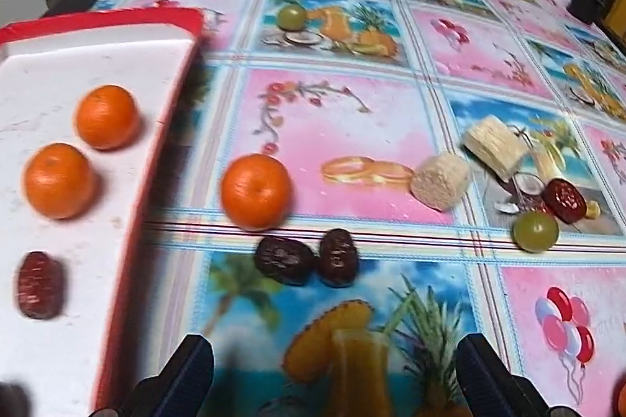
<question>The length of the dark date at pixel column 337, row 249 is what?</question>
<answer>Roughly 0.03 m.</answer>
